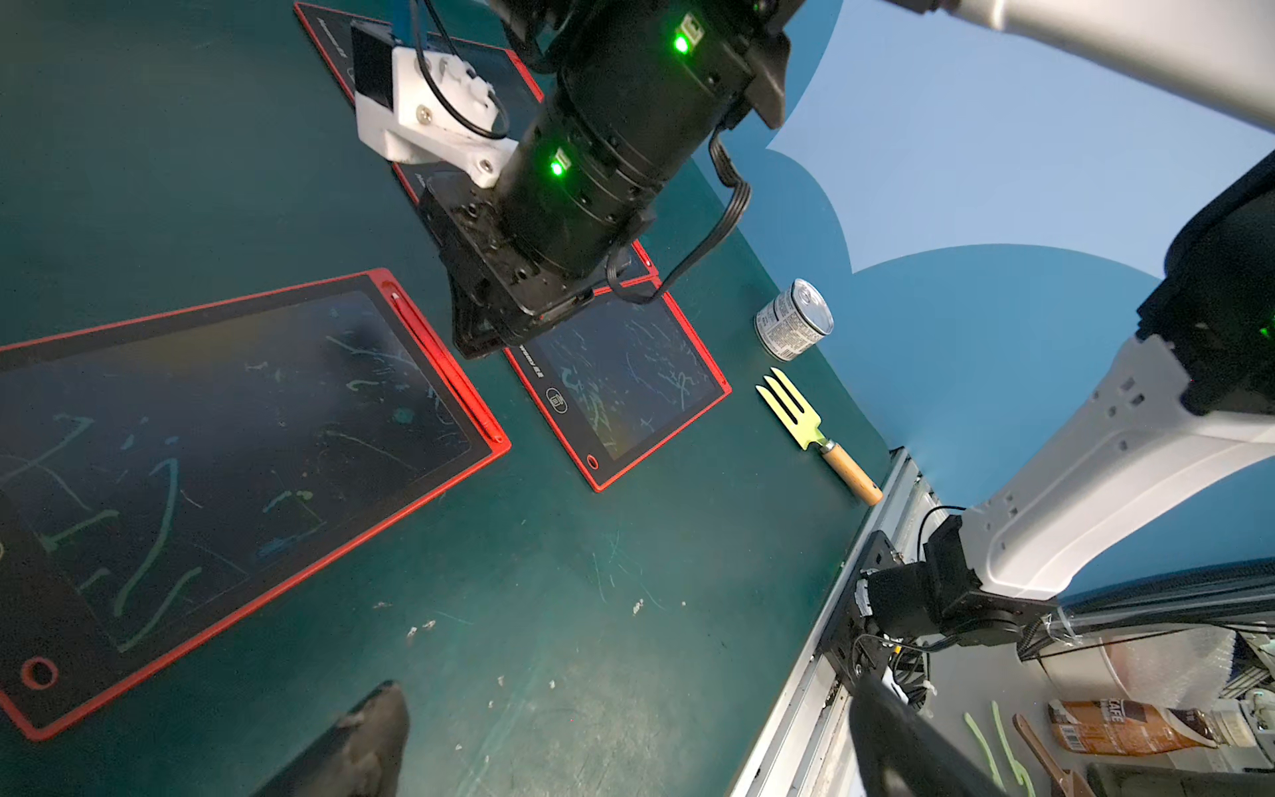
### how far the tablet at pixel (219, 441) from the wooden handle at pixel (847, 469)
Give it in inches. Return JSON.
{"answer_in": 21.1}

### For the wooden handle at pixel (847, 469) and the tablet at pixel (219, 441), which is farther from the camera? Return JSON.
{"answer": "wooden handle"}

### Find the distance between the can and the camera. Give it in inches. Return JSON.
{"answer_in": 20.2}

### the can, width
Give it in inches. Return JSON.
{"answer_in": 3.5}

